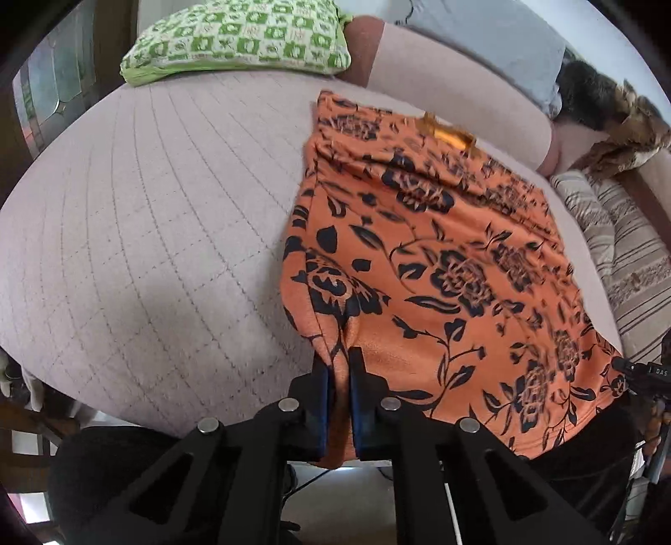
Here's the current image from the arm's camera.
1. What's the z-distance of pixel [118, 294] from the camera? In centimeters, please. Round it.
14 centimeters
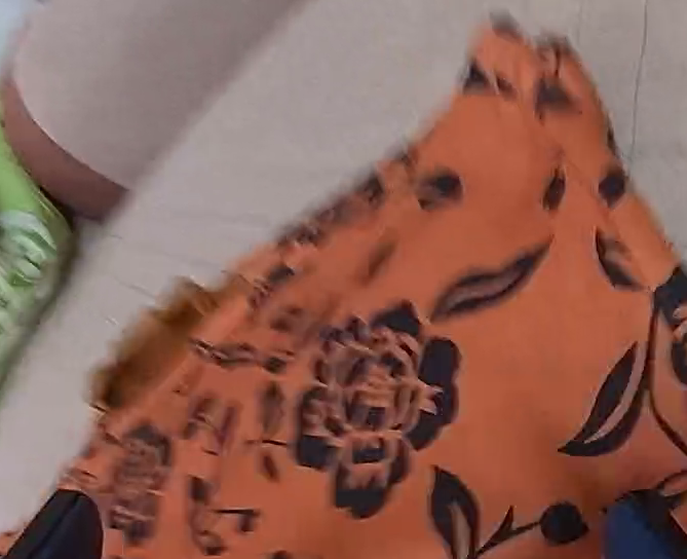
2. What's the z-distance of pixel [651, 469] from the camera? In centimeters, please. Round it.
13 centimeters
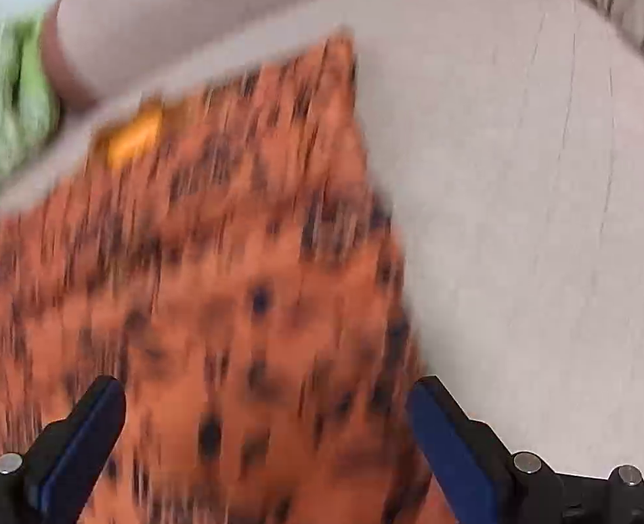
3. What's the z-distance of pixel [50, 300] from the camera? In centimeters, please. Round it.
27 centimeters
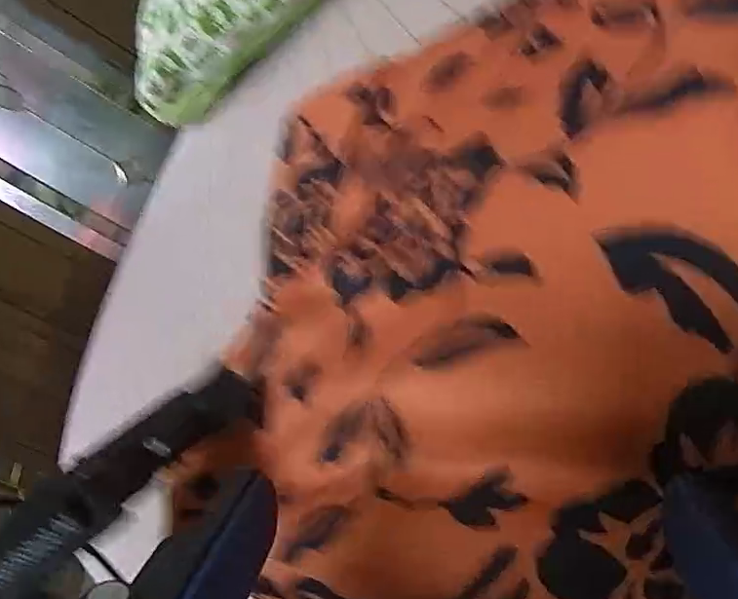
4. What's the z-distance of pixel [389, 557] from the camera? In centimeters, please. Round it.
13 centimeters
